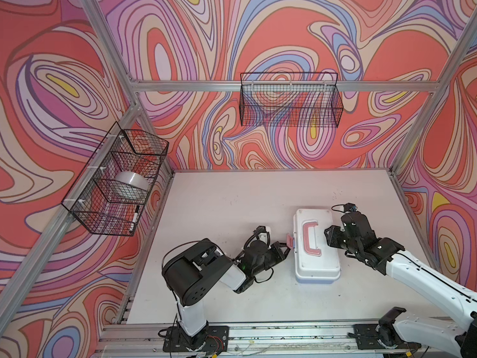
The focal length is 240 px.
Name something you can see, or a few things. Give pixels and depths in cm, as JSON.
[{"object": "white blue plastic tool box", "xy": [316, 261], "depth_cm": 79.0}, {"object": "grey duct tape roll", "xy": [137, 180], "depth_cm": 75.1}, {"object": "aluminium mounting rail", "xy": [324, 339], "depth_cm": 75.8}]
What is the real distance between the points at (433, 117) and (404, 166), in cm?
27.9
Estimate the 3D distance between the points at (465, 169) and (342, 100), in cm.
51.9
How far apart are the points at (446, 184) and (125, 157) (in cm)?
116.0
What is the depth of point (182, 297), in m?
0.47
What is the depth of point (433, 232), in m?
0.99
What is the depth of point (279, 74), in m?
0.92
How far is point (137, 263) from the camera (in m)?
0.96
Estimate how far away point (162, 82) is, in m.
0.92
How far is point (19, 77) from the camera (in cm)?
52.5
